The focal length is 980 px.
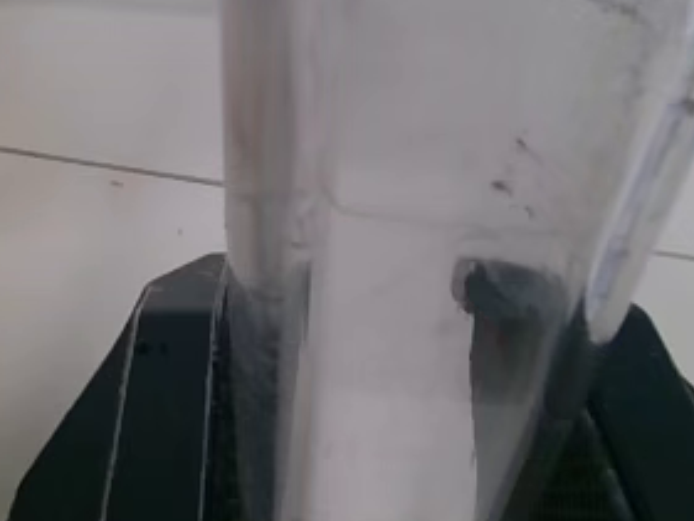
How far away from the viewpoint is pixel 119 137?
276 mm

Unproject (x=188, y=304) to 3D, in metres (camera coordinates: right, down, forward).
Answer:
(-0.012, 0.004, 0.076)

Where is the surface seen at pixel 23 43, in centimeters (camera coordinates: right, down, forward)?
(-10.4, -7.0, 30.3)

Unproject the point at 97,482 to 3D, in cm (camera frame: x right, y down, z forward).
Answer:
(-1.6, 1.4, 6.2)

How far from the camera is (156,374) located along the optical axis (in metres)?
0.069

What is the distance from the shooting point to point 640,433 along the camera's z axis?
0.071 meters

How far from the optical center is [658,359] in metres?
0.077

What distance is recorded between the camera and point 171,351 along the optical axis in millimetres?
71

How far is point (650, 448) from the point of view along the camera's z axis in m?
0.070

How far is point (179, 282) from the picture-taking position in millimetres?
79

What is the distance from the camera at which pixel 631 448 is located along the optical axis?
0.229ft

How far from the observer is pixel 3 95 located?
0.919 ft
